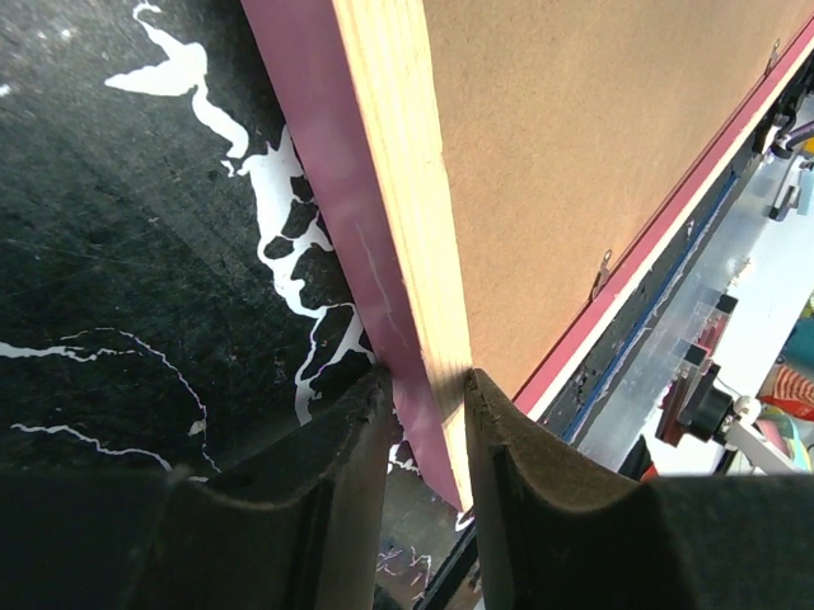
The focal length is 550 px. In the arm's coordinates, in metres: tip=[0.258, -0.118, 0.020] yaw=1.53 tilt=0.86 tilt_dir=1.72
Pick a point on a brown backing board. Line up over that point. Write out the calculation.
Brown backing board: pixel (593, 88)
Where the gripper would land: (422, 375)
Error right in the image ≈ 0.080 m
Error up in the image ≈ 0.055 m
Image right, in the arm's axes = (cos(yaw), sin(yaw)) = (cos(1.53), sin(1.53)) = (0.041, 0.999)
Image up, in the arm's axes = (-sin(yaw), cos(yaw)) = (-0.999, 0.041)
Move = error right × image right + error up × image up = 0.080 × (0.041, 0.999) + 0.055 × (-0.999, 0.041) = (-0.052, 0.082) m
Goal = tip + move = (0.258, -0.118) + (-0.052, 0.082) = (0.206, -0.036) m
Distance to move = √((-0.052)² + 0.082²) = 0.097 m
Already lined up (within 0.02 m)? 0.097 ≥ 0.02, so no
